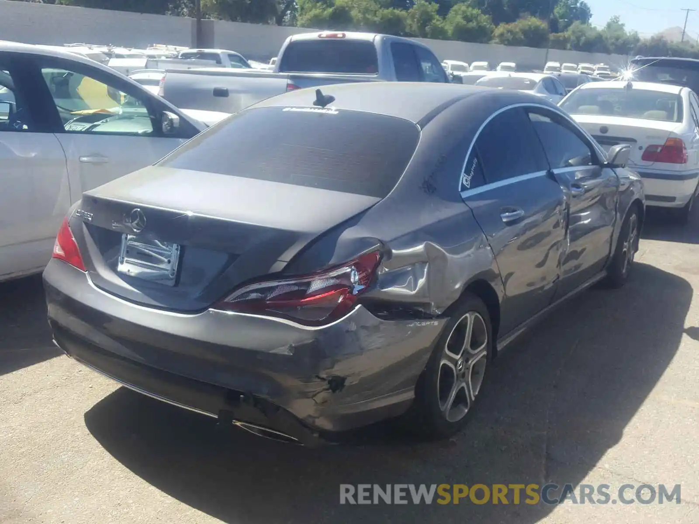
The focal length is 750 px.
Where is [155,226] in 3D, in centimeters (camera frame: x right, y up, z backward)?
(-81, 15, -313)

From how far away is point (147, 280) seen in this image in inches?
125

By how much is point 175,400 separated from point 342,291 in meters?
0.82

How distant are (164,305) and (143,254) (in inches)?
11.3

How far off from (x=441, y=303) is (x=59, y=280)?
5.75 feet

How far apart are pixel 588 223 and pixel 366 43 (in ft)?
17.6

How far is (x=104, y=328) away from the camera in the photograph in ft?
10.5

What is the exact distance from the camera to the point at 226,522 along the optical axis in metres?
3.00

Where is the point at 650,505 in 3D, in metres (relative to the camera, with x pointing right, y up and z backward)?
(1.31, -1.06, -3.26)

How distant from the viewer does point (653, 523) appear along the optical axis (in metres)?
3.14

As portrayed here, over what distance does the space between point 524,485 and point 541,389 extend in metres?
1.07

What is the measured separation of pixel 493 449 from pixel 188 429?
1.49 m

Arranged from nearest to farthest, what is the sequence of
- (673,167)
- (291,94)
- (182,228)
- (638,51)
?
(182,228)
(291,94)
(673,167)
(638,51)

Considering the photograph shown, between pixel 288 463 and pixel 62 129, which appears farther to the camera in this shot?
pixel 62 129

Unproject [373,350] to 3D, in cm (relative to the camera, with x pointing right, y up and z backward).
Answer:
(10, -35, -297)

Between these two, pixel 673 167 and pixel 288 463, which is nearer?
pixel 288 463

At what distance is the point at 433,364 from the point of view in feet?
11.0

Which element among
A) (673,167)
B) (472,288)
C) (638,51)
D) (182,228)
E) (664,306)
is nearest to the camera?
(182,228)

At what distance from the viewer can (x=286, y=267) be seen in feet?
9.45

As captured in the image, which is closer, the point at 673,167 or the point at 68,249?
the point at 68,249

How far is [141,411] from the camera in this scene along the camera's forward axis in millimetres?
3805

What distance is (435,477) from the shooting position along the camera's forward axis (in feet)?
11.1

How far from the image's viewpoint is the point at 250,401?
9.45ft
